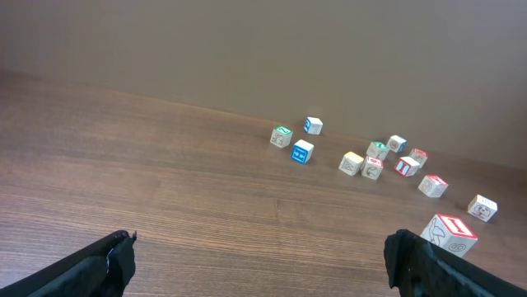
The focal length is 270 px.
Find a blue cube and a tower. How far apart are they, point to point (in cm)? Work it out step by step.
Blue cube: at (302, 152), depth ~ 49.0 cm
Tower: at (449, 233), depth ~ 27.4 cm
Offset across the image ~ 14.7 cm
Depth offset = 49.0 - 27.4 = 21.6 cm
Straight-line distance = sqrt(offset across the image**2 + depth offset**2) = sqrt(14.7**2 + 21.6**2) = 26.1 cm
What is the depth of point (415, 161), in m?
0.55
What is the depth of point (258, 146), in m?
0.52
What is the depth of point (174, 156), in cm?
42.5
